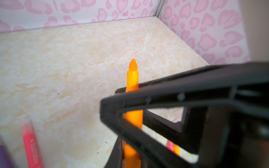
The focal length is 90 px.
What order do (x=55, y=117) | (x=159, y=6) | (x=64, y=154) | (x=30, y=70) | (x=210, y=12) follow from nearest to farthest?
(x=64, y=154)
(x=55, y=117)
(x=30, y=70)
(x=210, y=12)
(x=159, y=6)

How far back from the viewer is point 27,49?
0.305 metres

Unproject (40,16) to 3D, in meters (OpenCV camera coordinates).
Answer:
(-0.350, -0.245, 0.365)

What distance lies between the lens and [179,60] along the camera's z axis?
0.458 m

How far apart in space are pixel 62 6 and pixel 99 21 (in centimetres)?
16.7

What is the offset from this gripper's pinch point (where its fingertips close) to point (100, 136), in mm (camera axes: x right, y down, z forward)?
(-73, 70, 136)

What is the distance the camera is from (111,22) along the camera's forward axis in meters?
0.496

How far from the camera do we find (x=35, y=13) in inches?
13.80

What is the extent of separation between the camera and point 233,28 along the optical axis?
0.434 m

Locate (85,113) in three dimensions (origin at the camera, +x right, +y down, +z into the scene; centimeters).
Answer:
(-12.0, 7.4, 24.8)

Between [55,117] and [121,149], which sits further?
[55,117]

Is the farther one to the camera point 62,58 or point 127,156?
point 62,58

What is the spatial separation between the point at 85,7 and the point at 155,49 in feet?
1.201

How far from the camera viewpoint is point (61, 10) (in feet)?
1.272

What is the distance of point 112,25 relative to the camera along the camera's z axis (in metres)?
0.481

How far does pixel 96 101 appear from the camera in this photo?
0.270 m

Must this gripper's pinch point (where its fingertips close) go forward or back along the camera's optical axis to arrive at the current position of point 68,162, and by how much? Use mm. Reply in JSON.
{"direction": "forward", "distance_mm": 100}

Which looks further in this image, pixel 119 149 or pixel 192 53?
pixel 192 53

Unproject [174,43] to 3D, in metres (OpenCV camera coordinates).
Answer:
(0.243, -0.211, 0.528)

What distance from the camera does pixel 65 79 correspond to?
28.4cm

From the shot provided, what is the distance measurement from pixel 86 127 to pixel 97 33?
0.368 m

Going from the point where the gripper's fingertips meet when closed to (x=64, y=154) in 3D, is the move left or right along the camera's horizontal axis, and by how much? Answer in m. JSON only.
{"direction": "left", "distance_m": 0.140}

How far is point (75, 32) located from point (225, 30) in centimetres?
69.6

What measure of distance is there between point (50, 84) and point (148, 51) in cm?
38.2

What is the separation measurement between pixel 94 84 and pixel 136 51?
0.776ft

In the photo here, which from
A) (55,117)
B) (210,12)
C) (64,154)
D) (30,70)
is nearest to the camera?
(64,154)

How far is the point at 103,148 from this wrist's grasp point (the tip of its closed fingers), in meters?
0.167
